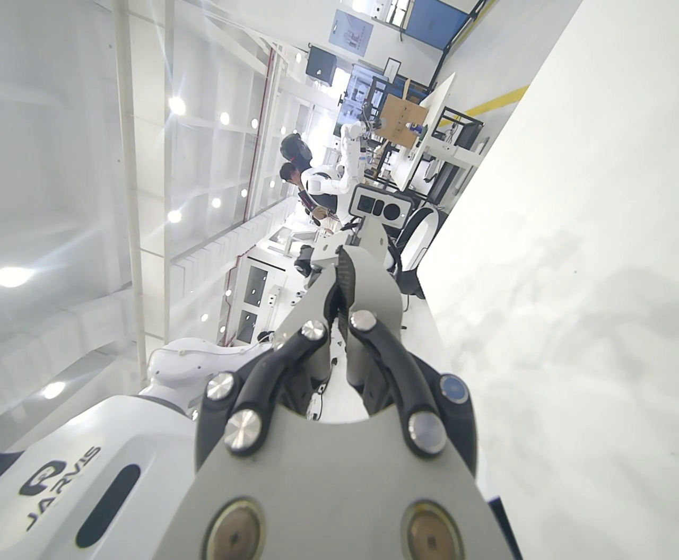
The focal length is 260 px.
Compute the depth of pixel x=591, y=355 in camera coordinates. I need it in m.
0.20
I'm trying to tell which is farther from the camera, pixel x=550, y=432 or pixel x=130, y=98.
pixel x=130, y=98
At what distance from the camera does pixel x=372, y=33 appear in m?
3.83
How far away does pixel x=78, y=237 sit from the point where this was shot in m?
2.69
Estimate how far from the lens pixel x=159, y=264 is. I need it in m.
3.51
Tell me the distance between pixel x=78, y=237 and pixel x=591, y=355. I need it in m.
4.12
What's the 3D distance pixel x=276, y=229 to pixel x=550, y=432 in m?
6.42
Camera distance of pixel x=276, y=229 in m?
6.23
